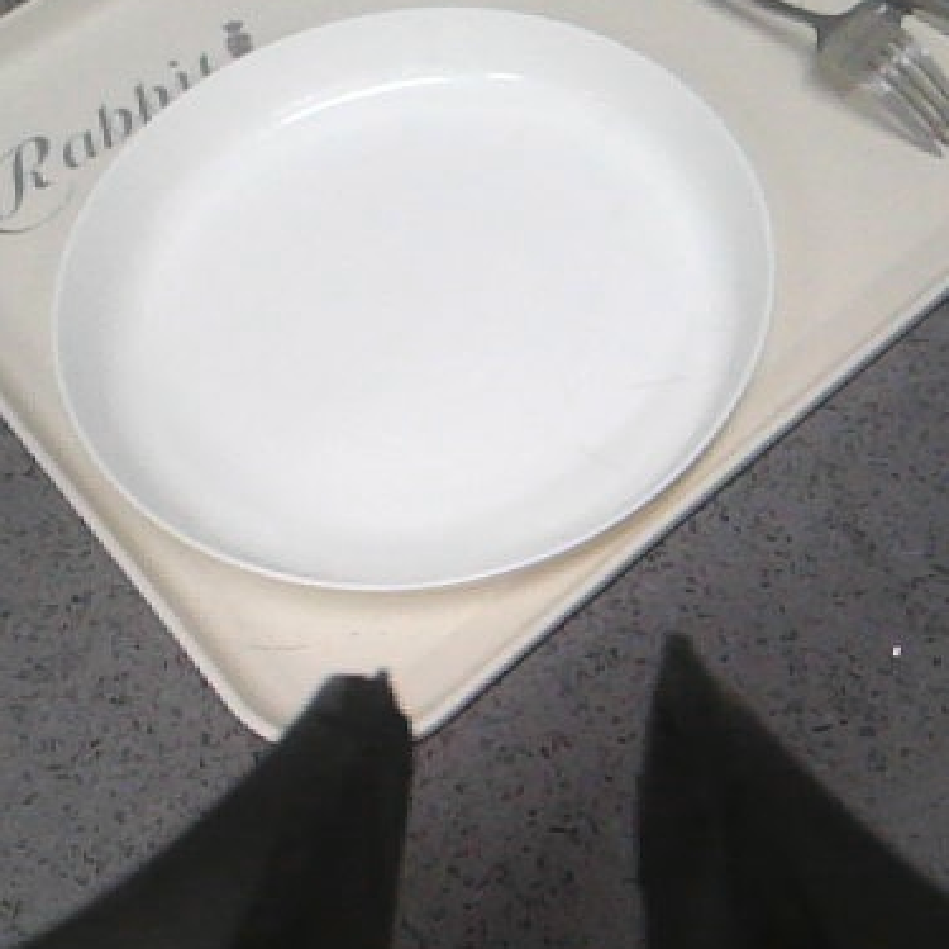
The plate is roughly 18.3 cm across.
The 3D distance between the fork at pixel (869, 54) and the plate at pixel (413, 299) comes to 15.3 cm.
